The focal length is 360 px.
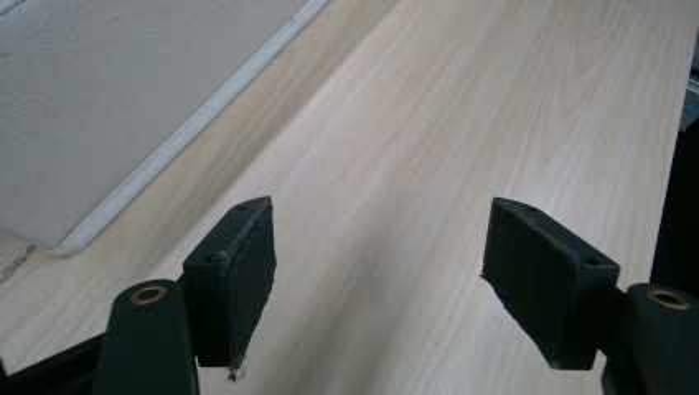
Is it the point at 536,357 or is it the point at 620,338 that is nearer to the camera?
the point at 620,338

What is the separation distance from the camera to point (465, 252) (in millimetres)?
182

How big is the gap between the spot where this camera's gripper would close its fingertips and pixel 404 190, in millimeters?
83

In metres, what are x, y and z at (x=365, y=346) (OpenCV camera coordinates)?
(0.007, 0.067, 0.160)

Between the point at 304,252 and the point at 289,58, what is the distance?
0.409ft

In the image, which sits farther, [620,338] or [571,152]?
[571,152]

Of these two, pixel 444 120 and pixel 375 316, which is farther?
pixel 444 120

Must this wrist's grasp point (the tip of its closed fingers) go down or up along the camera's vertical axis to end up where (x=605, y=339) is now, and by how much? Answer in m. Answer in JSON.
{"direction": "down", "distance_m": 0.020}

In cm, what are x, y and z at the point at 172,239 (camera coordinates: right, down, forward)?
(-8.5, 2.0, 17.1)

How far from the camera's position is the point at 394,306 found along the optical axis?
6.62 inches

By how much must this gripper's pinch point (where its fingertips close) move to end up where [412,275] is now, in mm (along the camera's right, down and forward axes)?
(21, 31, 61)

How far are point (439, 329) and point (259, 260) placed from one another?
110mm

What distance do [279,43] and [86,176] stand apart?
0.130 meters

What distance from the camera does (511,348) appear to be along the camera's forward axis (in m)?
0.165

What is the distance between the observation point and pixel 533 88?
231mm

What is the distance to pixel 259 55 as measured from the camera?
0.692ft

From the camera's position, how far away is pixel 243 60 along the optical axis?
0.664 ft

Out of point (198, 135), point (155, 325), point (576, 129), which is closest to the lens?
point (155, 325)

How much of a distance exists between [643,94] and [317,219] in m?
0.234

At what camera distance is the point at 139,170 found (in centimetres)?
17.4

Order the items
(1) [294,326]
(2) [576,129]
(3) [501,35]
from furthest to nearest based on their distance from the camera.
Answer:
(3) [501,35], (2) [576,129], (1) [294,326]

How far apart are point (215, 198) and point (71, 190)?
0.191 feet

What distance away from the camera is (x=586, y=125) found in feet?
0.730

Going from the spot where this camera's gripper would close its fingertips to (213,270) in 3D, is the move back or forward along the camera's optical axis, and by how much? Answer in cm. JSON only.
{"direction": "back", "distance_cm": 4.6}

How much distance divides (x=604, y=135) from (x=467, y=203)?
107 mm

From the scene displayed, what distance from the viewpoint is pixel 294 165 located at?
19.3 cm

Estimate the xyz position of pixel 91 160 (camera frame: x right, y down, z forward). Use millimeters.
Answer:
(-107, -16, 147)
